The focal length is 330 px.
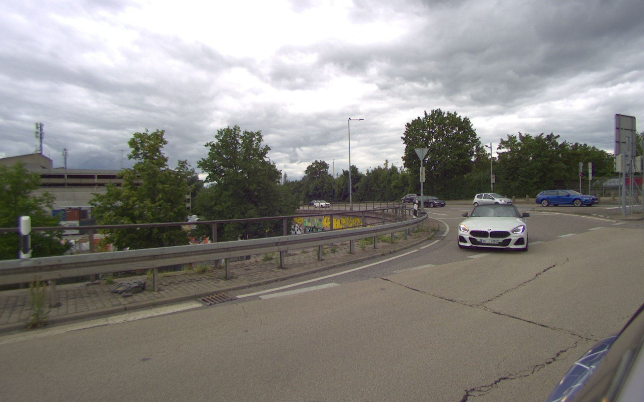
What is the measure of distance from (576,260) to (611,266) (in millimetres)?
769

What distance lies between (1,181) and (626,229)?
114 ft

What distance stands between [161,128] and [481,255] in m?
26.1

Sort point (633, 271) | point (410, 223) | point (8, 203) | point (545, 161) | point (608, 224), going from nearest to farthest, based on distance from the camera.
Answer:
1. point (633, 271)
2. point (410, 223)
3. point (608, 224)
4. point (8, 203)
5. point (545, 161)

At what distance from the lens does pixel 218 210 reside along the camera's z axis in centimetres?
2662

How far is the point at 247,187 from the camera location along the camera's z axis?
2881cm

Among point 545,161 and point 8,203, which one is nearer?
point 8,203

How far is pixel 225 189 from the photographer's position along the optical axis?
3036cm

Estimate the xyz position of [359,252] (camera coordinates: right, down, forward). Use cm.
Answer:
(117, 146, 924)

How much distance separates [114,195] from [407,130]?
52008 mm

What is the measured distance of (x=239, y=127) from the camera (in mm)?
29972

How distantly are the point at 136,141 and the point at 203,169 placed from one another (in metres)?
6.29

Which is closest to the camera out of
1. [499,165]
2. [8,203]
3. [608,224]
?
[608,224]

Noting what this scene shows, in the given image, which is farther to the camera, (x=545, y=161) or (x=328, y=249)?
(x=545, y=161)

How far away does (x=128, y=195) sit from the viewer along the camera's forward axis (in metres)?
24.3

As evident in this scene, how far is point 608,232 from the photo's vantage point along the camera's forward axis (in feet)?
39.5

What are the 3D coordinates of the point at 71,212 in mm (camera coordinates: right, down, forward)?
(-57172, 3356, 77352)

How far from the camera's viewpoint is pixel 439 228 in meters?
15.5

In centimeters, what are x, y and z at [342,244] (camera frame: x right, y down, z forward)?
(78, 141, 1034)

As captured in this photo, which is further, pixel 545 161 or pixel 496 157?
pixel 496 157

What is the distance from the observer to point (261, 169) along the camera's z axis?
27.2 m

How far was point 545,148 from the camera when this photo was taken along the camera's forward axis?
44.7 meters

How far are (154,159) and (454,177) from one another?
2138 inches
